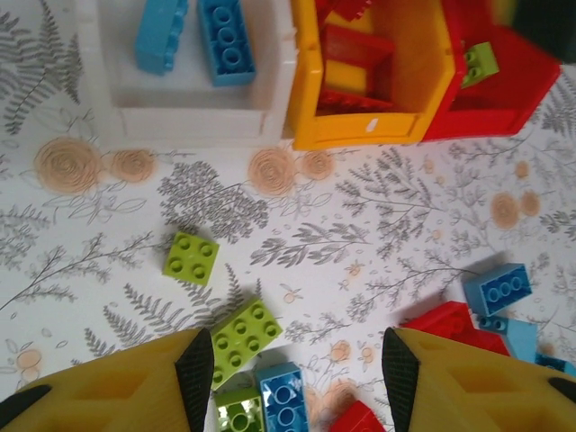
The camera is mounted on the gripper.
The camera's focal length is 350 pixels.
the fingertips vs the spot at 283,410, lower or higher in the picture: higher
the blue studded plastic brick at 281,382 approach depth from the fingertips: 11 cm
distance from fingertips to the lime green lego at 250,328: 17 cm
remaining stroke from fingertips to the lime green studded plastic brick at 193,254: 14 cm
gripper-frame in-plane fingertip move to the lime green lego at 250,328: left: 3 cm / down: 11 cm
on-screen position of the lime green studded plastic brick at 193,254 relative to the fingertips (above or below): above
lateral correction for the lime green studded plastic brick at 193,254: left
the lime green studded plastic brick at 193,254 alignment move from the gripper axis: left: 7 cm / down: 6 cm
